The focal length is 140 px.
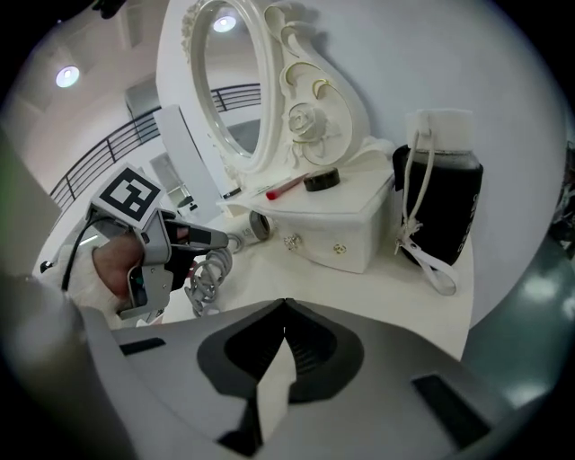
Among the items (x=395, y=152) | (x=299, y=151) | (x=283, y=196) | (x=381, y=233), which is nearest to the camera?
(x=395, y=152)

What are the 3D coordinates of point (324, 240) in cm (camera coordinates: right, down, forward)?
(4.2, 0.7, 14.6)

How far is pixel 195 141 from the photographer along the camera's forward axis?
94.3 centimetres

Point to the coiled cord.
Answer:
(206, 278)

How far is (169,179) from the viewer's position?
291.2 cm

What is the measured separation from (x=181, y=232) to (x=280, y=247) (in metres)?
0.167

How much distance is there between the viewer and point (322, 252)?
160mm

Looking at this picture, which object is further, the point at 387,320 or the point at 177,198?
the point at 177,198

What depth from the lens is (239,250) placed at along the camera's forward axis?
11.28 inches

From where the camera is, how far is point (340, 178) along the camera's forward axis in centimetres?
17.1

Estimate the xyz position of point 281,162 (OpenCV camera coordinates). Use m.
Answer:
(-0.012, -0.169, 0.298)

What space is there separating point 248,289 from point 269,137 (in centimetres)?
30.1

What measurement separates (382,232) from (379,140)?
0.413 ft

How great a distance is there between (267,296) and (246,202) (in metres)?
0.198

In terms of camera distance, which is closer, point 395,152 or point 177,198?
point 395,152

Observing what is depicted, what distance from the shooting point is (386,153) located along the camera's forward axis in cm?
13.5

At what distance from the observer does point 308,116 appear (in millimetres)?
166

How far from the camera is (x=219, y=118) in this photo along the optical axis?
1.417 feet
